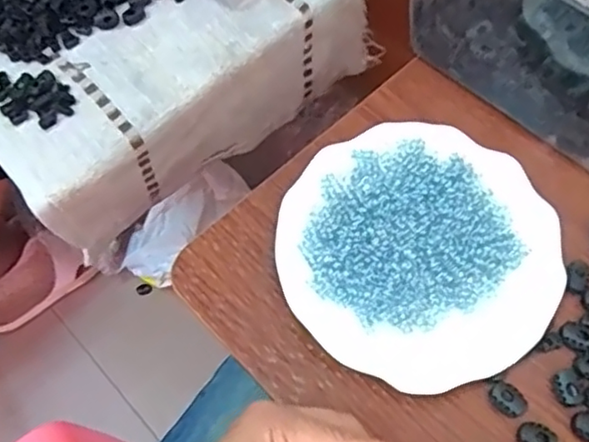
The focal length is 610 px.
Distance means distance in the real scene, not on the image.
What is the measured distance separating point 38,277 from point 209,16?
1.835 feet

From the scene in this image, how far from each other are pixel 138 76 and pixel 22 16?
120mm

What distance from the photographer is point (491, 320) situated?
1.283ft

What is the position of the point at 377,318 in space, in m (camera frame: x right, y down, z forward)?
(0.054, 0.064, 0.399)

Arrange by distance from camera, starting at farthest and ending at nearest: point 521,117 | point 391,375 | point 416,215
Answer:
point 521,117, point 416,215, point 391,375

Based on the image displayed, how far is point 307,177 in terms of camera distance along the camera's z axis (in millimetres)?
431

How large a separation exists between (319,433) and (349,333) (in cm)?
10.2

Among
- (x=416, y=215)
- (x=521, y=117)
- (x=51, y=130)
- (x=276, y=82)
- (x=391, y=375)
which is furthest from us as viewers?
(x=276, y=82)

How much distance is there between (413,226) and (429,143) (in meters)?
0.072

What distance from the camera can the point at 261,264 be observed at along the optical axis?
0.429m

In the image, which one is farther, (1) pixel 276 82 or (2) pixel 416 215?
(1) pixel 276 82

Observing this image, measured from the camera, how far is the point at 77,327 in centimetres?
94.2

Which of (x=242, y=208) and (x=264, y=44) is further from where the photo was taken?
(x=264, y=44)

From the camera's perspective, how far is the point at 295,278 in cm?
39.9

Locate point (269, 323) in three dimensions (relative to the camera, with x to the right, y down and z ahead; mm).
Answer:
(-17, 70, 415)

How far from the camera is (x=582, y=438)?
36.8 cm

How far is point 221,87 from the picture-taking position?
547 millimetres

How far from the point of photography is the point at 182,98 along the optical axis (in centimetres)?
52.5

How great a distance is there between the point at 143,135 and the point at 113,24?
0.398 ft

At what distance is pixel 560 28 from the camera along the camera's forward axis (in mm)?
478

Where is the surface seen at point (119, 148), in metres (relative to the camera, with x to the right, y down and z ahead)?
(-0.145, -0.060, 0.505)

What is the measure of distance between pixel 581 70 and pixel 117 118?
0.374m

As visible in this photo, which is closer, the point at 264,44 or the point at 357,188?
the point at 357,188
